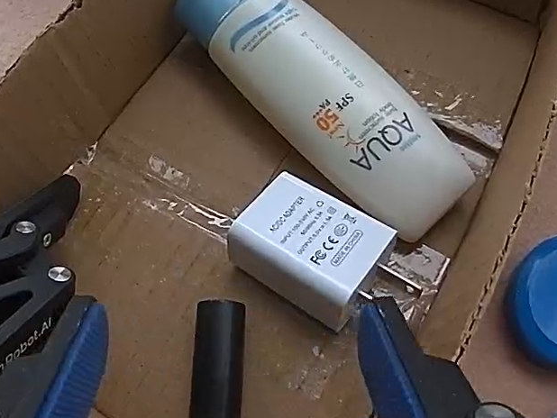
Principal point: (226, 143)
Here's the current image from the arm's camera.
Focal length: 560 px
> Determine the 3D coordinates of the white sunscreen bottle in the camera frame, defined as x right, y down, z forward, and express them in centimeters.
3.4, -2.2, 20.1
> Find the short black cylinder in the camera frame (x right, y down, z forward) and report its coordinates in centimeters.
-0.4, 6.8, 17.0
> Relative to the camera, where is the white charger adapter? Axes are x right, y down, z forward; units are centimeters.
2.4, 2.6, 17.3
